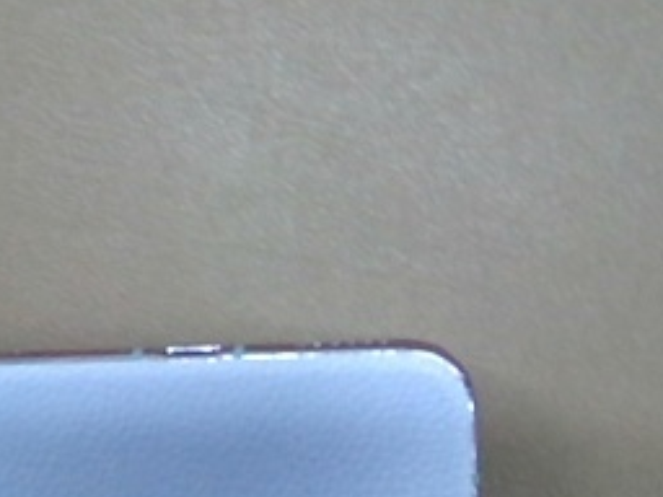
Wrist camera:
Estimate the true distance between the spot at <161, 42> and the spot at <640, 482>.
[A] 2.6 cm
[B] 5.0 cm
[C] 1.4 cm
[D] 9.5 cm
[D] 9.5 cm
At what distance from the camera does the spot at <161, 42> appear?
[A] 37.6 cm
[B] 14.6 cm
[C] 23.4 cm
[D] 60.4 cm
[B] 14.6 cm
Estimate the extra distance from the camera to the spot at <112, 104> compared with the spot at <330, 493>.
2.2 cm
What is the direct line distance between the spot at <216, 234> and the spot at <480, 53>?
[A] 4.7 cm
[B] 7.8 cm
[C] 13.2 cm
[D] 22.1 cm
[A] 4.7 cm
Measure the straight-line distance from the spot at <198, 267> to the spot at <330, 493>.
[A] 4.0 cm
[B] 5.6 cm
[A] 4.0 cm
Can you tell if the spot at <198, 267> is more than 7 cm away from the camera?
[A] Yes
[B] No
[A] Yes
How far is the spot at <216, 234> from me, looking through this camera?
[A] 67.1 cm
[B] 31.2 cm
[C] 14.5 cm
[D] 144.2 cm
[C] 14.5 cm
